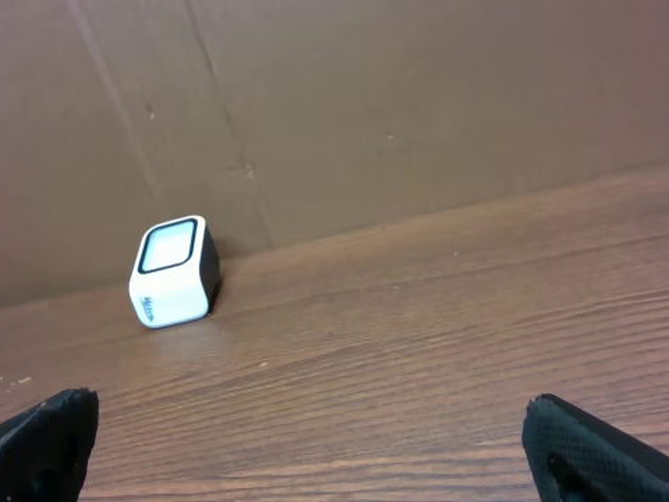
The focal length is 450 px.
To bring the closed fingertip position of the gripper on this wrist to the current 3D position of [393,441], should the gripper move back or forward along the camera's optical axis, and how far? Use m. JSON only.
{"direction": "forward", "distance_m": 0.219}

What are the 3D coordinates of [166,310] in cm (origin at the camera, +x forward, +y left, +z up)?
(52.5, 19.9, -7.0)

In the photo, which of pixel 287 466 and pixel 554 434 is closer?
pixel 554 434

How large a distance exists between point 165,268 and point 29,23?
1.185ft

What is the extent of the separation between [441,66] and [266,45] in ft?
0.70

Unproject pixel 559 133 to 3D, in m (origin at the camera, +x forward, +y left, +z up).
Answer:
(0.575, -0.280, 0.147)

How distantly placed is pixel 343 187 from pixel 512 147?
22.1 centimetres

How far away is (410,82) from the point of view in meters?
0.56

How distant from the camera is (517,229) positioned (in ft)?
1.75

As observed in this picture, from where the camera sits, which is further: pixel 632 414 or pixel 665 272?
pixel 665 272

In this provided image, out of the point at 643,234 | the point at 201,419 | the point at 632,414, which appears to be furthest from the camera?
the point at 643,234

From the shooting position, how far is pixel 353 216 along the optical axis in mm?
640

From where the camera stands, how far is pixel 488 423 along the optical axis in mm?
309

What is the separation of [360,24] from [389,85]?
0.258ft

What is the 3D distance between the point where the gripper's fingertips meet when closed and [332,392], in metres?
0.29

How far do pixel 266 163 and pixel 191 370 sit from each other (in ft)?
0.97

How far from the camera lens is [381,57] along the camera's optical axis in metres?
0.55

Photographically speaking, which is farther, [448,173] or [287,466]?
[448,173]

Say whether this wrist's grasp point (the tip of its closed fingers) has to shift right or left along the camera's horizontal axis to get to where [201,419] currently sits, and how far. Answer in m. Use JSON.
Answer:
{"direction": "left", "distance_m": 0.108}

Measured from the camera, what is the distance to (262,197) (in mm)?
635

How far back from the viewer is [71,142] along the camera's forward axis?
61.4 centimetres

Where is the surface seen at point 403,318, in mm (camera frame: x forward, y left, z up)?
(437, -65, -65)

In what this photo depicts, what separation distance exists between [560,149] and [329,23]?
32.9cm

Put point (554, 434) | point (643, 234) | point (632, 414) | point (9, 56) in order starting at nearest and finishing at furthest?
point (554, 434) < point (632, 414) < point (643, 234) < point (9, 56)

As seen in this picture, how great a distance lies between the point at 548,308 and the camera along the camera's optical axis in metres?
0.40

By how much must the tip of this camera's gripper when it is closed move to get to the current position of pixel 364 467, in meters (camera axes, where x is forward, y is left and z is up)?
(0.207, -0.025, -0.110)

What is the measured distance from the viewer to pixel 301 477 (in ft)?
1.00
